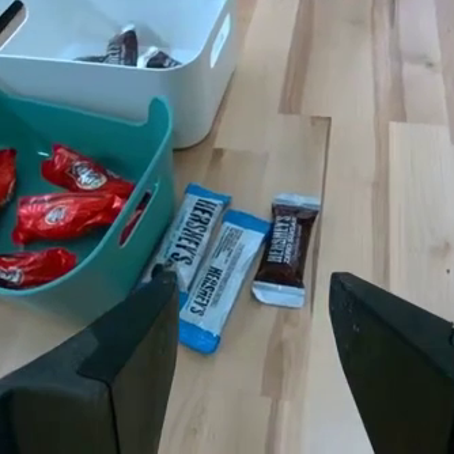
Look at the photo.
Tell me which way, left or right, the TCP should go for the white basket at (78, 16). Hmm, left.
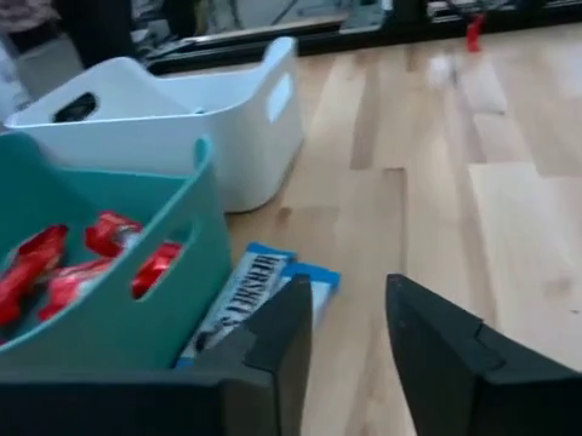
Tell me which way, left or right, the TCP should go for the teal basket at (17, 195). Hmm, left.
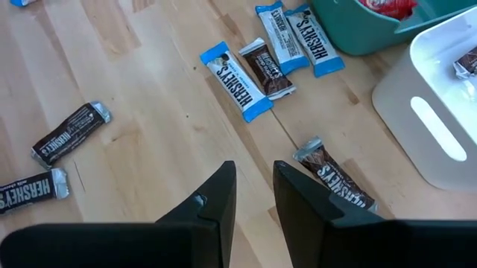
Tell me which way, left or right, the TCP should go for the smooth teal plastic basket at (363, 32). Hmm, right.
